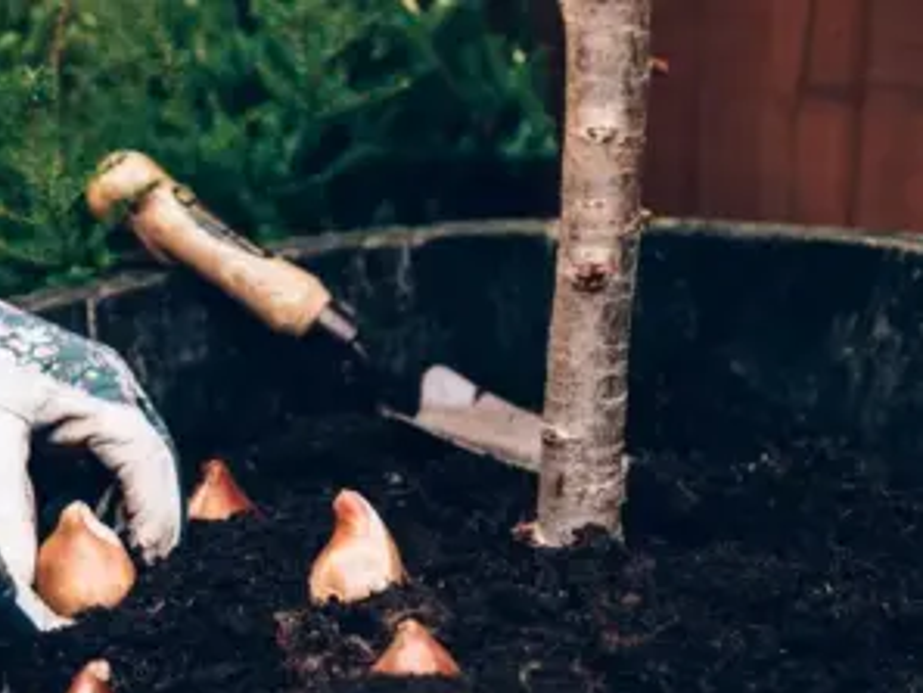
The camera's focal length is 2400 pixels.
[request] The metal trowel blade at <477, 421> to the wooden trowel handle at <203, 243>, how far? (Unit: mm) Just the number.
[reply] 156
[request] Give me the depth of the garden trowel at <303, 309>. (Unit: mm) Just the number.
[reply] 1121
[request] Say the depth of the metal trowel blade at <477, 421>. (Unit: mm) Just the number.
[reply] 1149
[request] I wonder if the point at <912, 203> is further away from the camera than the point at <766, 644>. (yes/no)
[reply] yes
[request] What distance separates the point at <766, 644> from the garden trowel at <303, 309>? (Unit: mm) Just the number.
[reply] 288
